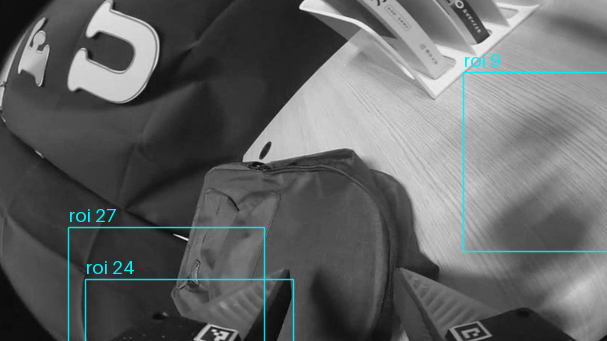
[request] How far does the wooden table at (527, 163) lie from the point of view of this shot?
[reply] 12.8 centimeters.
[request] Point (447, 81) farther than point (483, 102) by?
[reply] 4.4 centimeters.
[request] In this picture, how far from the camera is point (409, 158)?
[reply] 23.7 centimeters.
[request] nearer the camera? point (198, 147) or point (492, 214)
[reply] Point (492, 214).
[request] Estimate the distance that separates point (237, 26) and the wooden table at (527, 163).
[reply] 62.6 centimeters.
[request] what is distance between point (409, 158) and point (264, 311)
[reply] 21.8 centimeters.
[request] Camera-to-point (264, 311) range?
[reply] 9.0 centimeters.
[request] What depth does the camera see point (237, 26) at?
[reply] 46.7 centimeters.
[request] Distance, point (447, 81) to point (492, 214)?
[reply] 18.8 centimeters.
